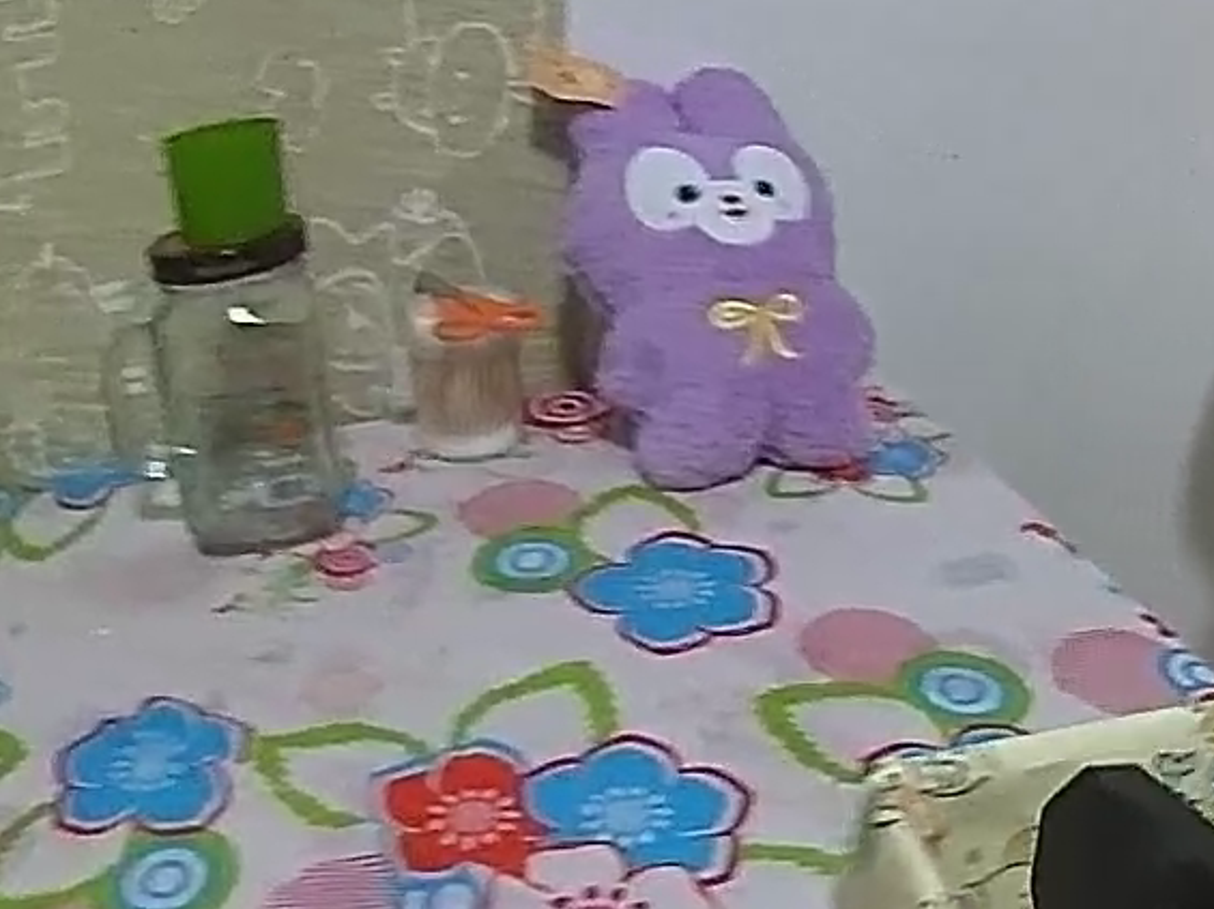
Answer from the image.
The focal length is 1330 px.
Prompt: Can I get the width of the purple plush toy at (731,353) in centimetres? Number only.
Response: 11.8

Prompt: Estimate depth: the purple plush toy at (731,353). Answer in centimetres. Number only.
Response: 60.2

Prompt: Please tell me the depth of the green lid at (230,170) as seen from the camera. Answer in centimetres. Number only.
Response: 49.8

